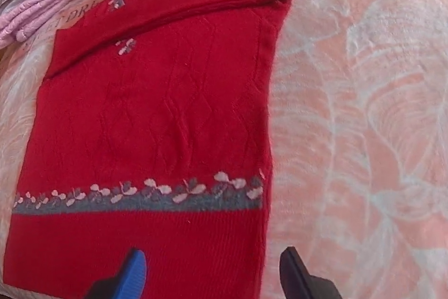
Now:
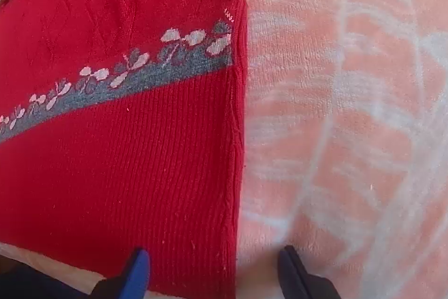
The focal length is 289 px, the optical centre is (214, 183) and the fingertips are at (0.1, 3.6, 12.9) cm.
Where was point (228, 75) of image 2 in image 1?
[260, 214]
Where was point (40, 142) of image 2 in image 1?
[104, 227]
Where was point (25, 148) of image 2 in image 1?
[83, 226]
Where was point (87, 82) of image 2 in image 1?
[153, 192]
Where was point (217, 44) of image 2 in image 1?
[253, 192]
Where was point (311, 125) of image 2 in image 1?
[303, 245]
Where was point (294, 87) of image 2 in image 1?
[295, 223]
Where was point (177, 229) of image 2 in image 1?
out of view
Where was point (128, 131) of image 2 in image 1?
[187, 237]
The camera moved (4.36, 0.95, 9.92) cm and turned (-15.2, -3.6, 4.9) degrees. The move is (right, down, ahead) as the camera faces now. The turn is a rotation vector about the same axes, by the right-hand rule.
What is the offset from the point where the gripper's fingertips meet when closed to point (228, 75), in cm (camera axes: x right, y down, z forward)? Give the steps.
Match in image 1: (260, 214)
Lens distortion: too large to triangulate
Depth ≈ 12.8 cm
Right of the camera ≈ 0.7 cm
Down from the camera ≈ -5.0 cm
From the fingertips = (right, down, depth) - fingertips = (0.7, -5.0, 12.8) - (0.1, 3.6, 12.9) = (0.6, -8.6, -0.1) cm
If I closed now, would that point be between the fingertips? no
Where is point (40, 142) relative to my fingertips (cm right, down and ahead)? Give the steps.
Match in image 1: (104, 227)
Lens distortion: too large to triangulate
Depth ≈ 20.4 cm
Right of the camera ≈ -14.2 cm
Down from the camera ≈ -3.3 cm
From the fingertips = (right, down, depth) - fingertips = (-14.2, -3.3, 20.4) - (0.1, 3.6, 12.9) = (-14.3, -6.9, 7.5) cm
If I closed now, would that point be between the fingertips? no
